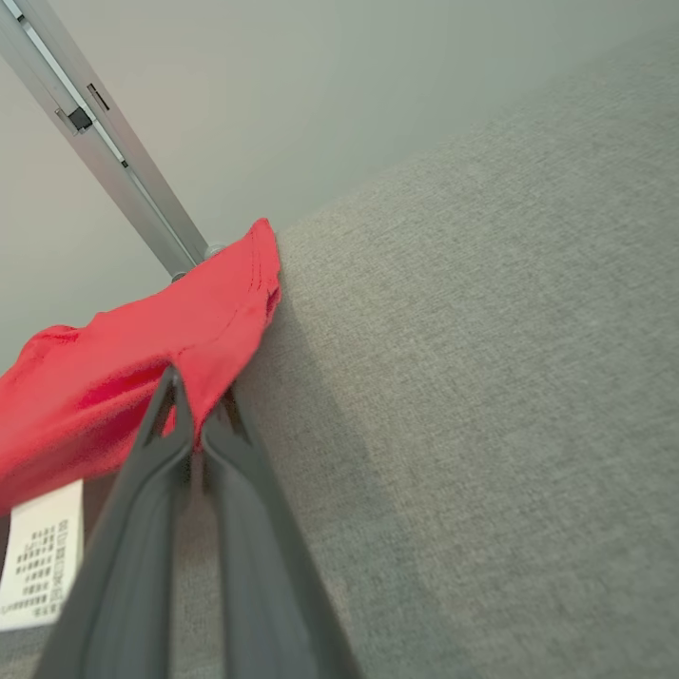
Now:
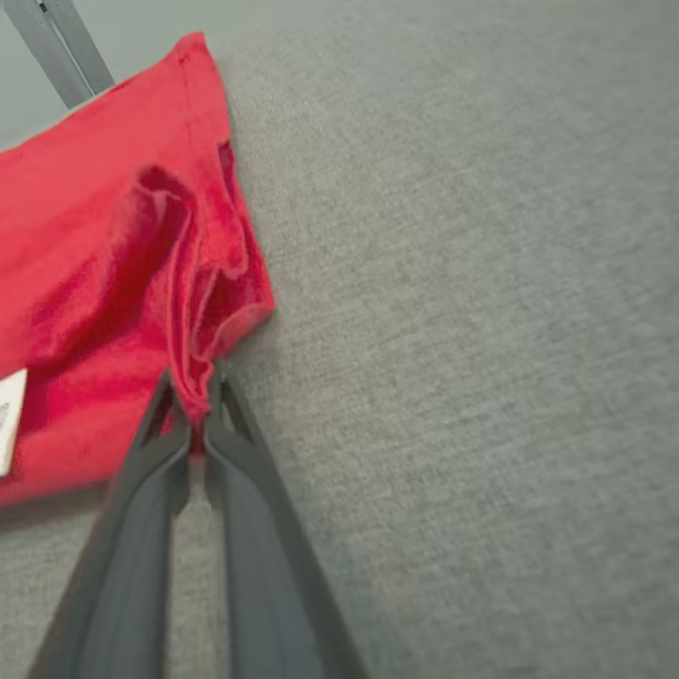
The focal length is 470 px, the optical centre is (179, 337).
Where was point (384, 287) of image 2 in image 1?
[537, 619]
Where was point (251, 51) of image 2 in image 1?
[343, 263]
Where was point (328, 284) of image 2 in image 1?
[468, 602]
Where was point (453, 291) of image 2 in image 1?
[622, 639]
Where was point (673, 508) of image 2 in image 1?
out of view
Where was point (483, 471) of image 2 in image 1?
out of view
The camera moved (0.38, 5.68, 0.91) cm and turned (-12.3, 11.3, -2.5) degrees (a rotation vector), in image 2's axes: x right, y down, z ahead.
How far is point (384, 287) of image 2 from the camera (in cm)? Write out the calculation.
Same point in image 1: (537, 619)
Lens distortion: too large to triangulate
Depth by eye ≈ 12.4 cm
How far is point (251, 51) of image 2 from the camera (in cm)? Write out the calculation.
Same point in image 1: (343, 263)
Lens distortion: small
Corrected for the turn = (343, 263) rotated by (12.3, -11.3, 2.5) degrees = (256, 166)
Parallax in y = 166 - 51 = 115 px
Pixels from centre = 166 - 337 = -171 px
Depth = (focal length · move down - pixels from centre · move ahead) / parallax = (470 · 5.68 - (-171) · 0.91) / 115 = (2669.6 - (-155.61)) / 115 = 2825.21 / 115 = 24.6 cm
